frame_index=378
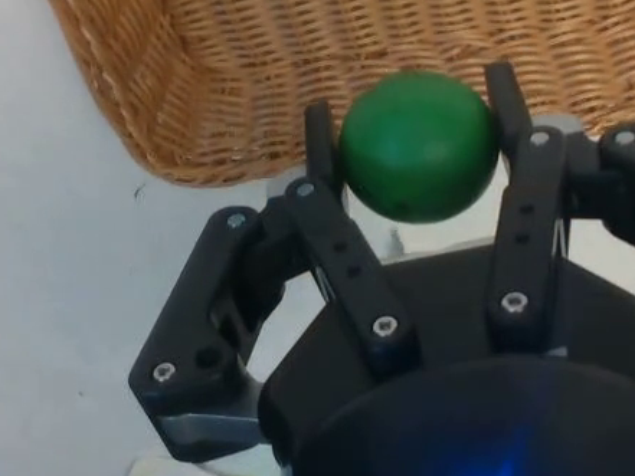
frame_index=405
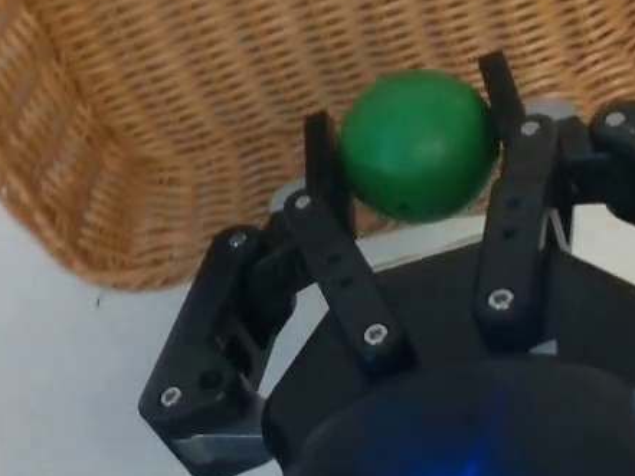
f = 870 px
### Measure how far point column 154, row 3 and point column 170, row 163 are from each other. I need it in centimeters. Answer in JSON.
{"estimate_cm": 7.8}

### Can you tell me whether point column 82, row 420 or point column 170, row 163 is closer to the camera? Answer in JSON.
{"estimate": "point column 170, row 163"}

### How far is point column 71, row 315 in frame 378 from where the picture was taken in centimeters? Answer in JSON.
{"estimate_cm": 59.4}

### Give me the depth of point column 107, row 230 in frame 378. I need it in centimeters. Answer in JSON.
{"estimate_cm": 54.1}

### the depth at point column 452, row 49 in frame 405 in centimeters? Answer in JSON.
{"estimate_cm": 36.4}

